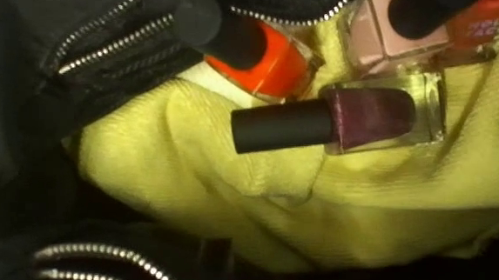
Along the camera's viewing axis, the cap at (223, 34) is 18.6 centimeters out.
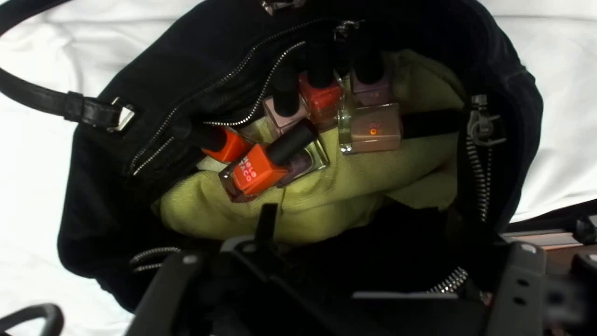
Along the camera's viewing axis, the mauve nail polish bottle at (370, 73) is 20.7 centimeters out.
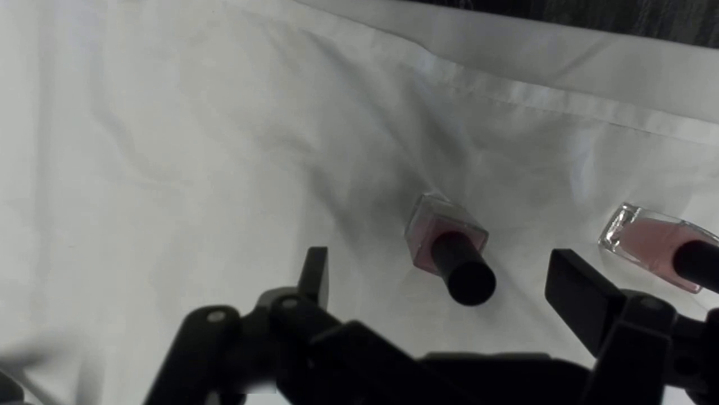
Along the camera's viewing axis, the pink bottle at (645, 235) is 19.8 centimeters out.
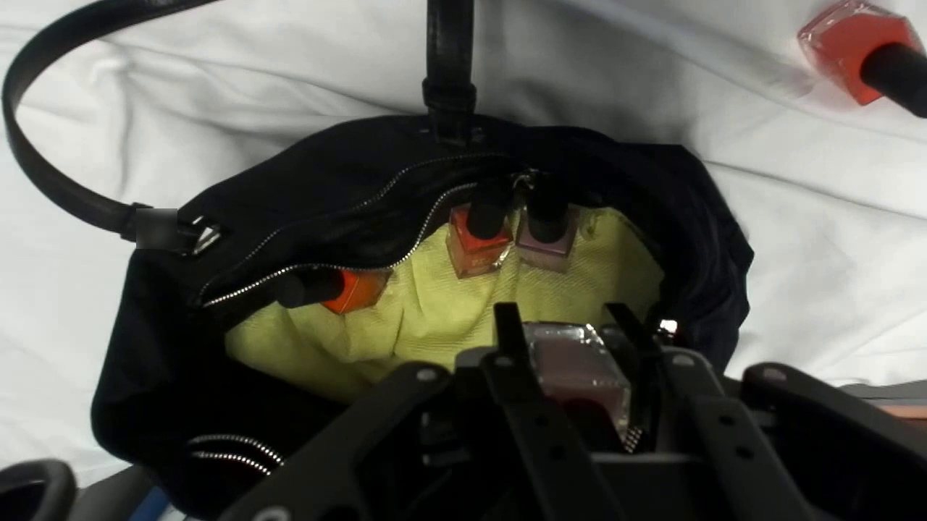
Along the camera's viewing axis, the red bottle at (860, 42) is 21.8 centimeters out.
